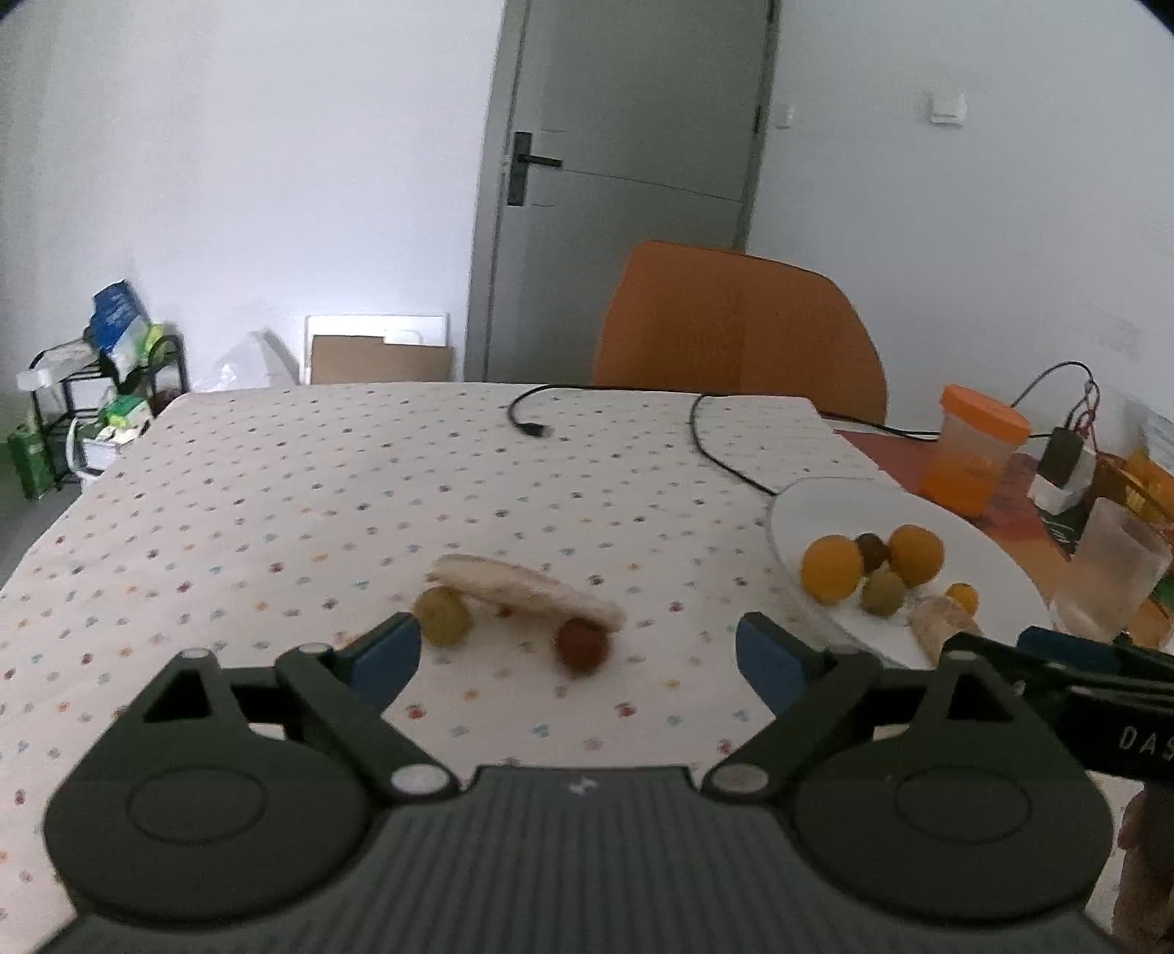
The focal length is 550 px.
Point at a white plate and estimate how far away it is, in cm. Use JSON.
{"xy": [813, 508], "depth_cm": 34.3}
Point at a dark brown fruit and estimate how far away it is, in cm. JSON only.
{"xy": [580, 643], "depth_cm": 23.5}
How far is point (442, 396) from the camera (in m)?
0.50
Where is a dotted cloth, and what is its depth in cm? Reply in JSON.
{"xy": [266, 521], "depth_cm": 30.0}
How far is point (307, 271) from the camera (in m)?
1.44
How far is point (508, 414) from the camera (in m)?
0.48
